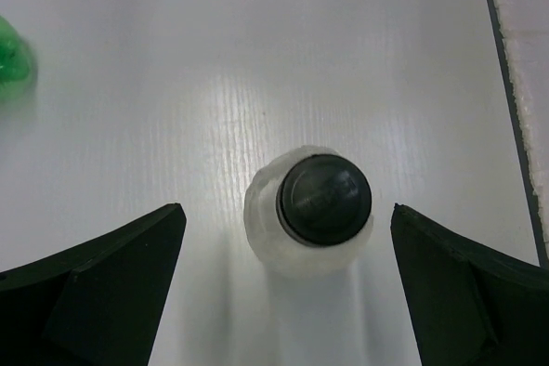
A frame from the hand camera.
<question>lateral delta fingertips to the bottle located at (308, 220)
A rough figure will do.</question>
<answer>9 millimeters right.</answer>
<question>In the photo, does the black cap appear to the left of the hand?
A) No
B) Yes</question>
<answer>A) No</answer>
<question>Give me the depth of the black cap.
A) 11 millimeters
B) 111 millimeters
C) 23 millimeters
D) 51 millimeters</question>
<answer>B) 111 millimeters</answer>
